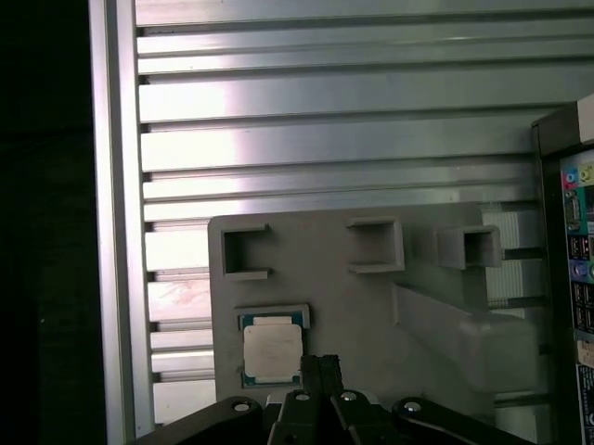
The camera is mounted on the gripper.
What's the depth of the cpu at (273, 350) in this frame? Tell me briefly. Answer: The cpu at (273, 350) is at a depth of 27.0 centimeters.
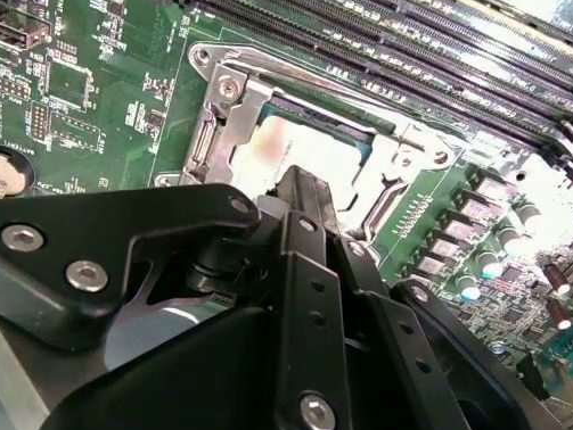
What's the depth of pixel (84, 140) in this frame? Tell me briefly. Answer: Pixel (84, 140) is at a depth of 18.1 centimeters.
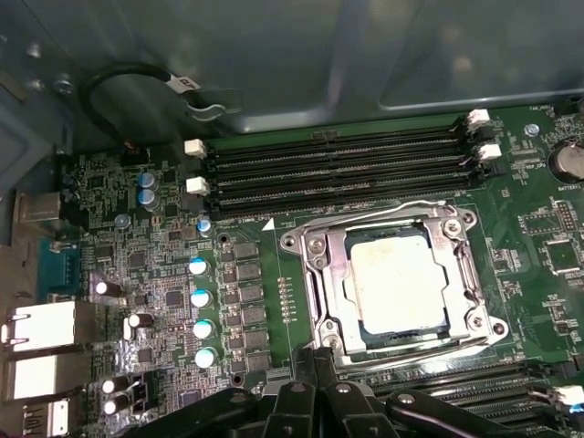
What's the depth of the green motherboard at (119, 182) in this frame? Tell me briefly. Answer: The green motherboard at (119, 182) is at a depth of 18.9 centimeters.
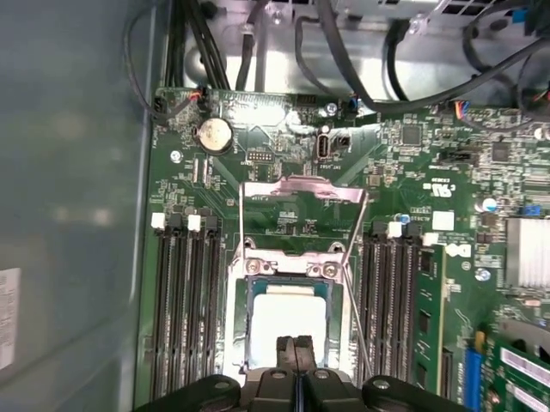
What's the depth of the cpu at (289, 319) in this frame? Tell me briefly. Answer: The cpu at (289, 319) is at a depth of 20.2 centimeters.
